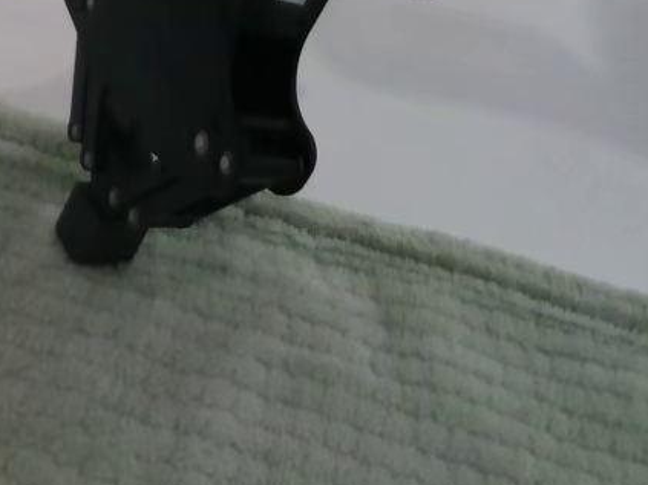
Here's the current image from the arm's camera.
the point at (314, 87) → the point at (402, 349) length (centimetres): 13
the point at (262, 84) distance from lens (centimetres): 22
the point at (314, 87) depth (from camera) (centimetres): 35
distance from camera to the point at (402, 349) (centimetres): 26
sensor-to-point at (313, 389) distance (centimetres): 25
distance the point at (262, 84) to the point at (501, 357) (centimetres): 10
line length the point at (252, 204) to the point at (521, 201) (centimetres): 10
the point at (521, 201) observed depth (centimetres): 32
